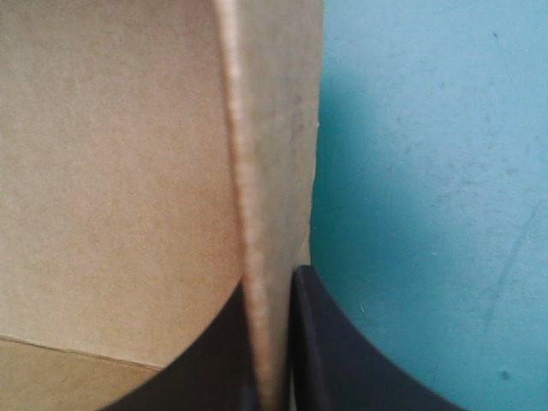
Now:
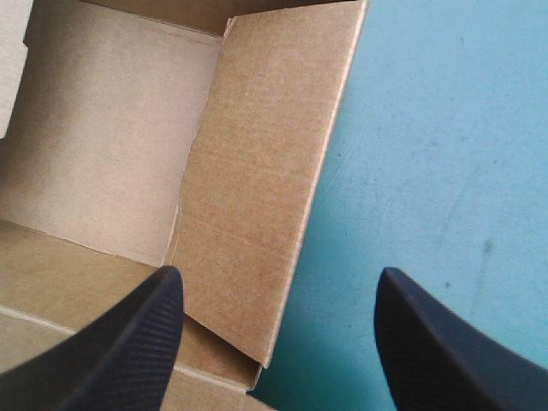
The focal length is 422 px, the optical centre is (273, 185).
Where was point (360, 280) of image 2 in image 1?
hidden
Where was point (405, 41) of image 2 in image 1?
[414, 48]
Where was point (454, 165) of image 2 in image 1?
[500, 210]
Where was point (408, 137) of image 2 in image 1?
[430, 176]
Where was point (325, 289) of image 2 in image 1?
hidden
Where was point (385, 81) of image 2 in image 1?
[392, 105]
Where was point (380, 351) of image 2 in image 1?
on the gripper
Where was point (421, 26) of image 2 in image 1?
[435, 25]
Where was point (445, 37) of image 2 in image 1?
[470, 34]
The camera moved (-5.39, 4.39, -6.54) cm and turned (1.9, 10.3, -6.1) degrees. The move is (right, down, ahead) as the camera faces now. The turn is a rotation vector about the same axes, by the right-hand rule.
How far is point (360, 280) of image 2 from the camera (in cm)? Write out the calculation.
Match in image 1: hidden, so can't triangulate
Depth ~ 30.0 cm
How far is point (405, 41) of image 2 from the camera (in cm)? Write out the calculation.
Match in image 1: (414, 48)
Lens distortion: small
With the camera's turn undone = (414, 48) rotated by (-1.9, -10.3, 6.1) degrees = (345, 80)
Disparity in x = 345 - 405 = -60 px
Pixels from centre = 345 - 273 = 72 px
Depth = (focal length * move right - pixels from centre * move ahead) / disparity = (422 * (-5.39) - 72 * (-6.54)) / (-60) = (-2274.58 - (-470.88)) / (-60) = -1803.7 / (-60) = 30.1 cm
